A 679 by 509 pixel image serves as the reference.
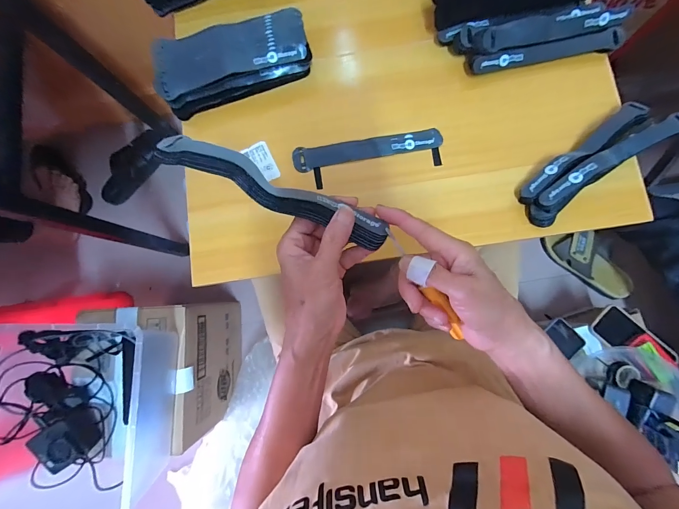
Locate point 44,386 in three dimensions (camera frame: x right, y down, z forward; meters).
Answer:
(-0.554, 0.248, 0.604)

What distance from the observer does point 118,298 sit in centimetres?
96.7

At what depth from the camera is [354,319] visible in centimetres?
73.2

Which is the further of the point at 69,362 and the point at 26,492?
the point at 69,362

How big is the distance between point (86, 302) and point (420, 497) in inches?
44.18

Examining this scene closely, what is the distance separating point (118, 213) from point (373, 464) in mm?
1105

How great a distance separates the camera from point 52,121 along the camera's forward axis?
941mm

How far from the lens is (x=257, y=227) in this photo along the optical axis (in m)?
0.474

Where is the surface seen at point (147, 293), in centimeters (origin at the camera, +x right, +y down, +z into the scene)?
(-58.6, 12.0, 97.4)

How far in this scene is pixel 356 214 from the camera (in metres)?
0.258

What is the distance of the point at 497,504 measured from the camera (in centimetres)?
17.3

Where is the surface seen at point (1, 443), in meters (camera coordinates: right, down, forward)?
(-0.570, 0.319, 0.544)

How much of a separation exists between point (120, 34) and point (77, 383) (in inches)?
30.61

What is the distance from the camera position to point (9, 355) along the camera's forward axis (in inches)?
22.07

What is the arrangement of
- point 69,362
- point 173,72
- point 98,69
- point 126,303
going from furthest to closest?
1. point 126,303
2. point 98,69
3. point 69,362
4. point 173,72

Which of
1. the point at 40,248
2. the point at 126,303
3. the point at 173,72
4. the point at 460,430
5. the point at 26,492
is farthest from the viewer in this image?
the point at 40,248

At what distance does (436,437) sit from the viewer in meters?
0.228

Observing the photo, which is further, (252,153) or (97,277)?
(97,277)

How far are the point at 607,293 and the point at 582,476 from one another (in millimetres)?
849

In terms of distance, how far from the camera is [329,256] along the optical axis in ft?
0.796

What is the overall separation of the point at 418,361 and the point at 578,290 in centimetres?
72.6

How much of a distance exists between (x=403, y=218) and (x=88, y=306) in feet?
3.499

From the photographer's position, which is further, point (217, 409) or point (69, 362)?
point (217, 409)
